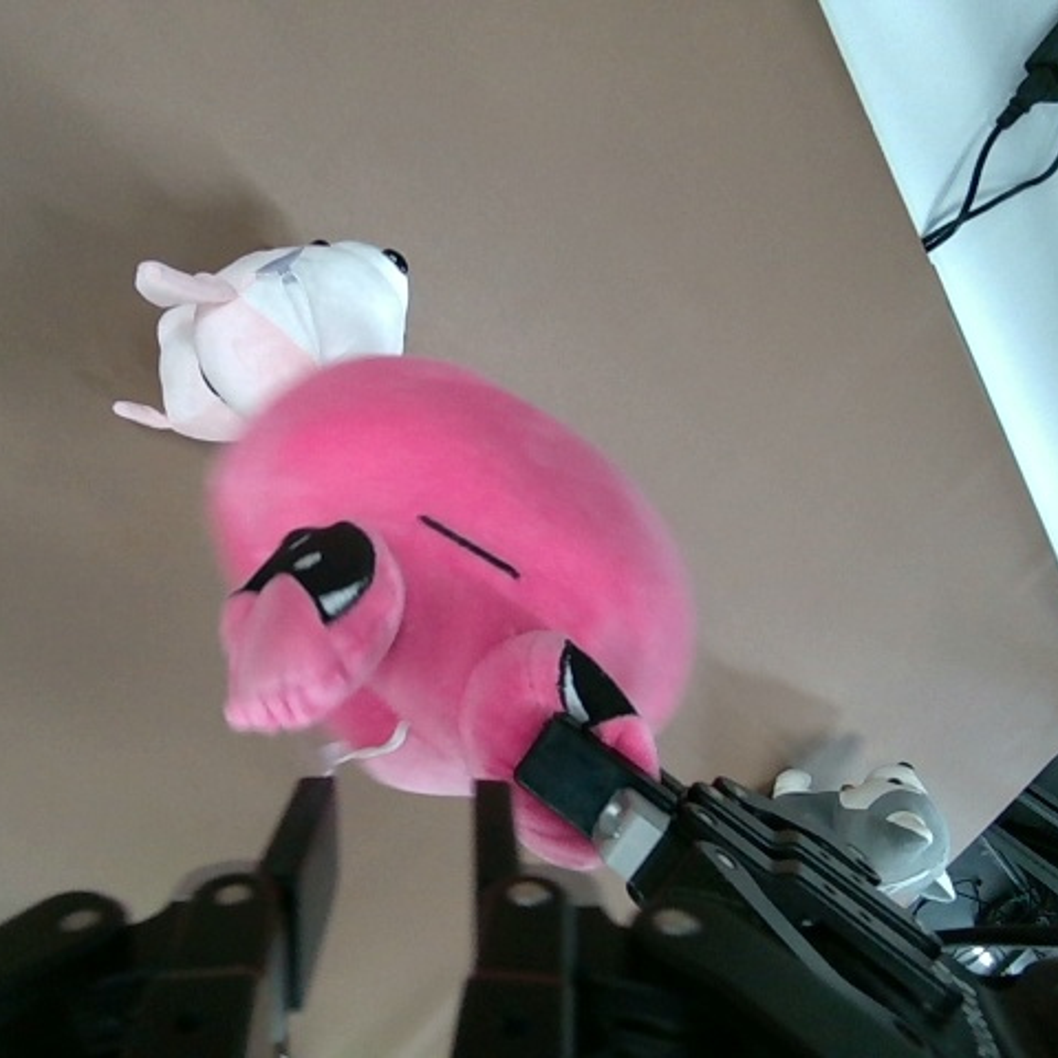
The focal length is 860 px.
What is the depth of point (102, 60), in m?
0.462
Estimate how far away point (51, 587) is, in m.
0.559
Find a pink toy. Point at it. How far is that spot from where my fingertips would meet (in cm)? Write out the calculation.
Where the fingertips would meet: at (402, 861), depth ≈ 16.4 cm
Pink toy: at (437, 556), depth ≈ 32.5 cm
Ahead = object depth - fingertip depth = 32.5 - 16.4 = 16.1 cm
Right of the fingertips ≈ 0.3 cm
Down from the fingertips ≈ -5.5 cm
Total distance = √(ahead² + right² + down²) = √(16.1² + 0.3² + (-5.5)²) = 17.0 cm
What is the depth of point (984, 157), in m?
0.707
